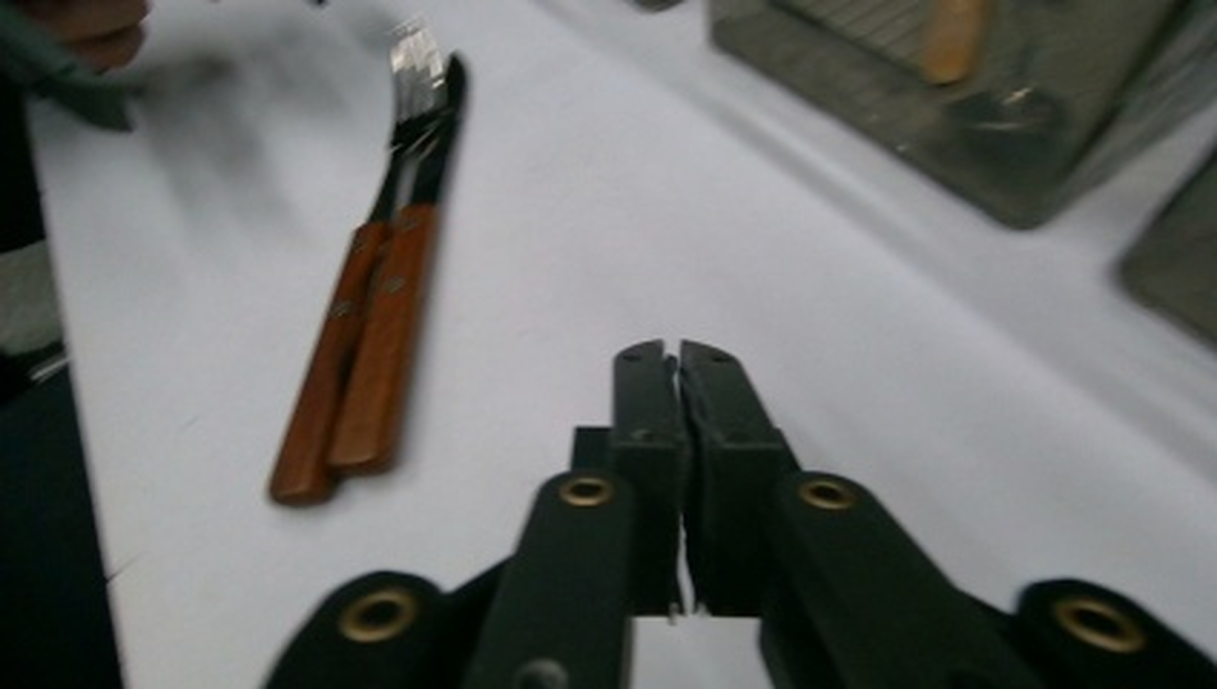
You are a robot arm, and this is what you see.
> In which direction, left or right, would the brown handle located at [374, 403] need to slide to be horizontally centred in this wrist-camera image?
Right.
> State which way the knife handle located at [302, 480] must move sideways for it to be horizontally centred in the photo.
Right.
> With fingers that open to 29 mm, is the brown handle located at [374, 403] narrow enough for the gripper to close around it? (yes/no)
Yes.
